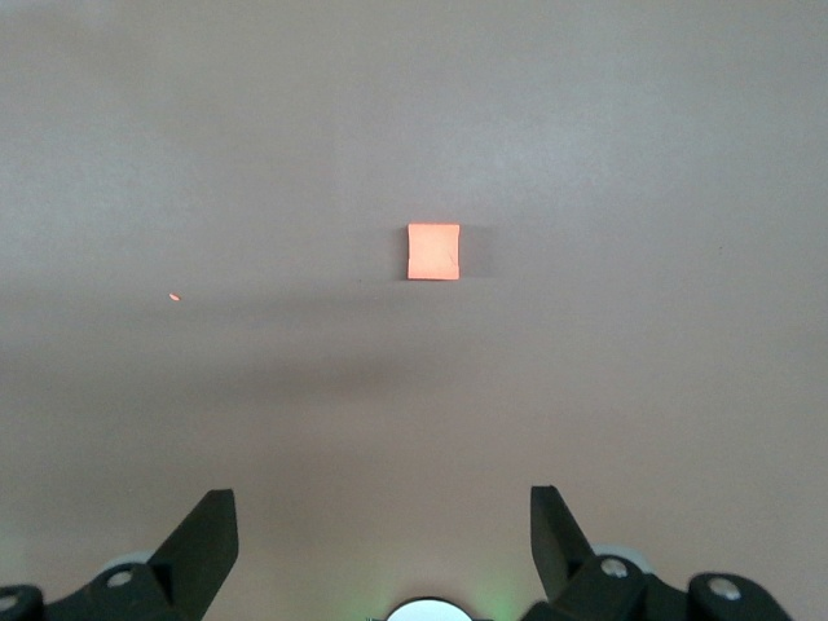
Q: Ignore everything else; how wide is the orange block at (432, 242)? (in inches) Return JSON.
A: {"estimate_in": 2.2}
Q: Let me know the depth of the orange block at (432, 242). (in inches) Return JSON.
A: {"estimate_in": 22.9}
